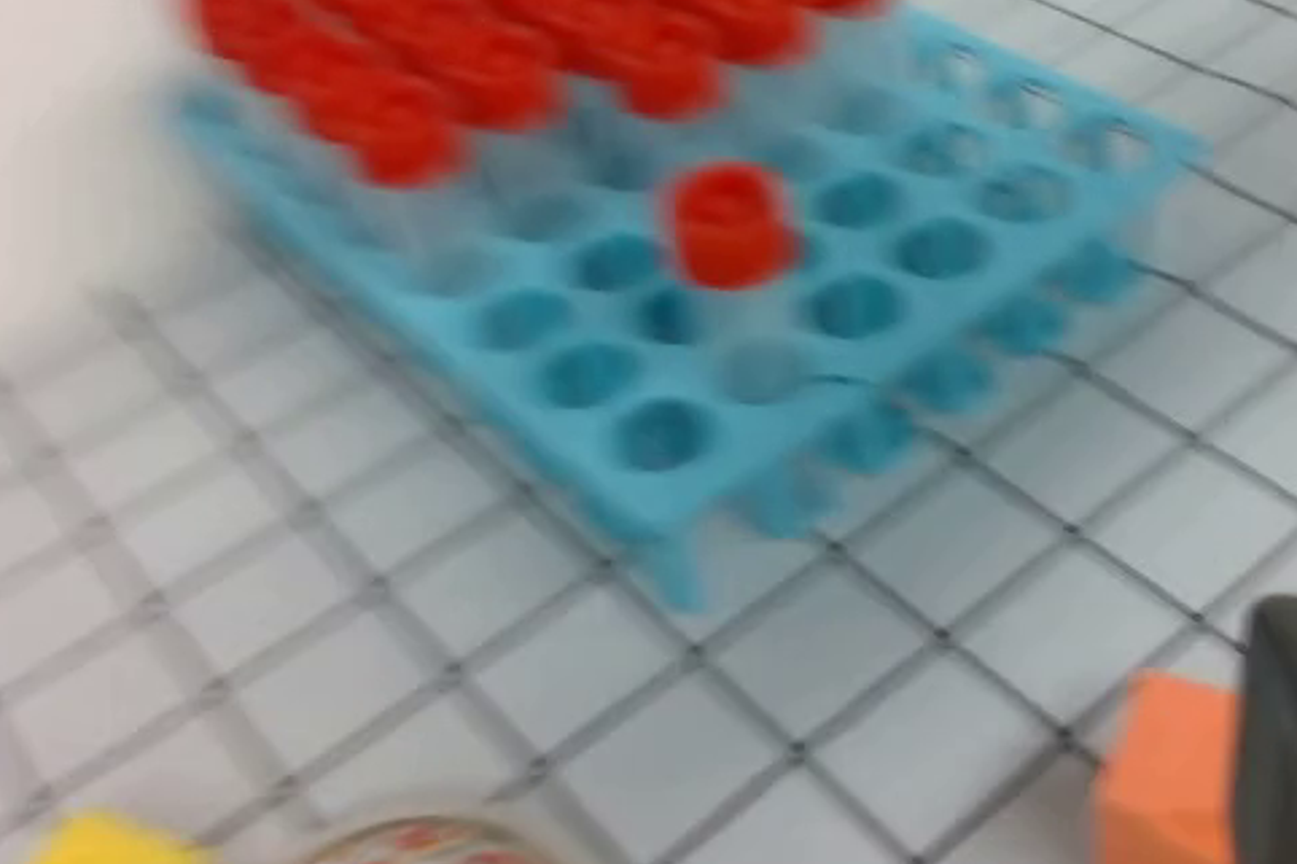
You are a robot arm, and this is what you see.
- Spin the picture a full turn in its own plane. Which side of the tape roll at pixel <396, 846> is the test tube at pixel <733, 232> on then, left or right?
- Right.
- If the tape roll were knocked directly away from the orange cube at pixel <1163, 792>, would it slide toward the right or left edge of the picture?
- Left.
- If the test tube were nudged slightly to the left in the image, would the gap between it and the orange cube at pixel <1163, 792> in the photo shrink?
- No.
